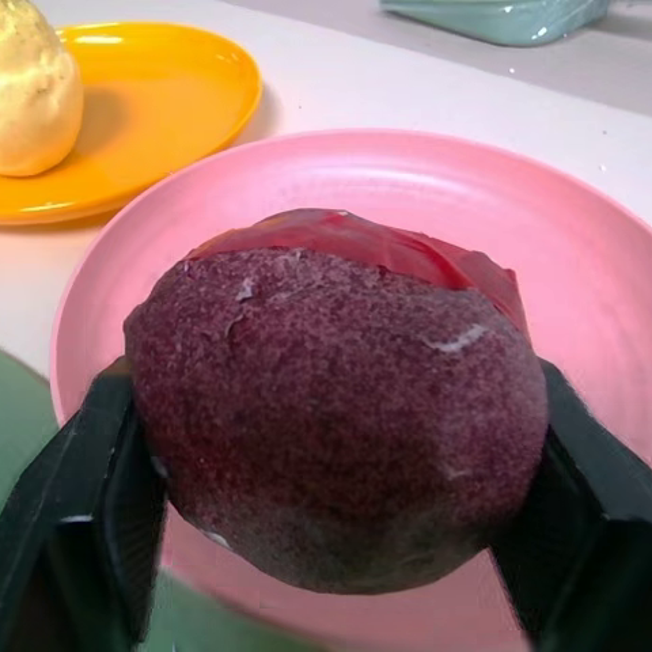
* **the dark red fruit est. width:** 50 mm
